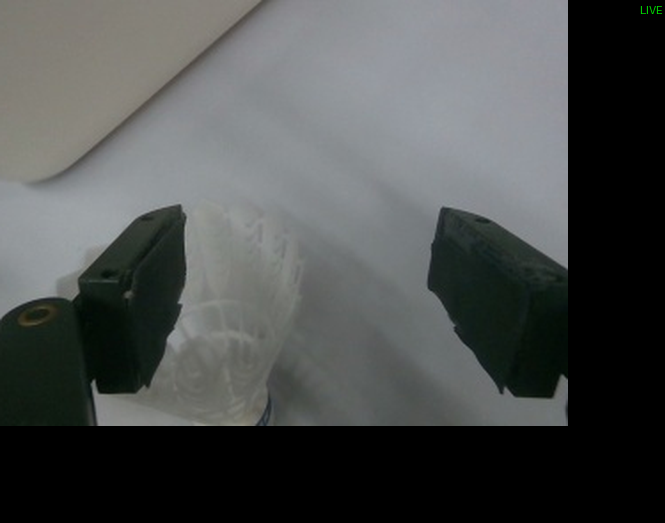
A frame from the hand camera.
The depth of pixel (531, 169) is 16.7 centimeters.
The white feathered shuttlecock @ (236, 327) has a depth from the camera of 13.2 centimeters.
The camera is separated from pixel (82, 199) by 18.2 centimeters.
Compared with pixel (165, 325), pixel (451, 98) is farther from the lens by 10.2 centimeters.
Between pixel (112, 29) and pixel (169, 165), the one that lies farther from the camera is pixel (169, 165).
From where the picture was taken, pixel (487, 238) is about 8.3 centimeters away.
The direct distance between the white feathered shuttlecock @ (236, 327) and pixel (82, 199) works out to 10.5 centimeters.
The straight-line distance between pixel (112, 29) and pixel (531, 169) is 18.2 centimeters.
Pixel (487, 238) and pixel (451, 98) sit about 12.3 centimeters from each other.
